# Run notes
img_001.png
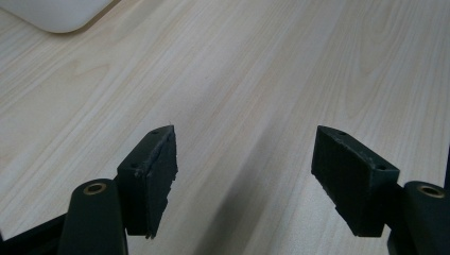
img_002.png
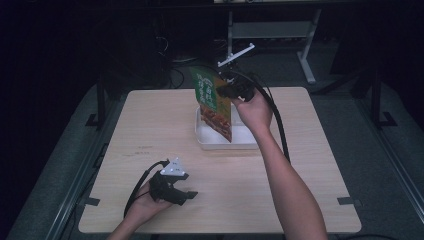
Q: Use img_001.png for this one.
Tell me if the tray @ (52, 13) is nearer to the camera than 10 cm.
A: No.
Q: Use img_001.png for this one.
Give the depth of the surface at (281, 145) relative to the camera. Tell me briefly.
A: About 15.0 cm from the camera.
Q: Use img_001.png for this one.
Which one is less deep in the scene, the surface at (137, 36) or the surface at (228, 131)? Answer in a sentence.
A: The surface at (228, 131) is in front.
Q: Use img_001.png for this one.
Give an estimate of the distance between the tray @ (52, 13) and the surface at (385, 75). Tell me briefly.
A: Around 26.5 cm, point to point.
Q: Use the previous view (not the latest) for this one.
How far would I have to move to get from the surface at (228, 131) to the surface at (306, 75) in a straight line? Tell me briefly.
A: ~7.6 cm
